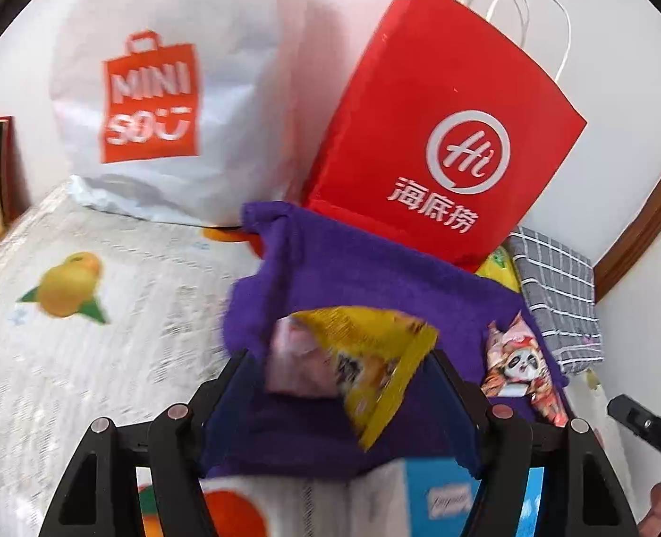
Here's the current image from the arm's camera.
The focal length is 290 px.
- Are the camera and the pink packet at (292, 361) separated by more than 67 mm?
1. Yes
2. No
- 1.
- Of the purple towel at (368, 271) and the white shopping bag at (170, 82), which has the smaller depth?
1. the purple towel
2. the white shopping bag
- 2.
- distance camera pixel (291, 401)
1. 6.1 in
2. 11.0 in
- 1.
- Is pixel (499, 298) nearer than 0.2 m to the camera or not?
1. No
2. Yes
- 1.
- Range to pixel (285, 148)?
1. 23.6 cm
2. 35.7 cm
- 1.
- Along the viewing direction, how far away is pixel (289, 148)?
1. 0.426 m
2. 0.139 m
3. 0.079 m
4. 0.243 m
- 4.
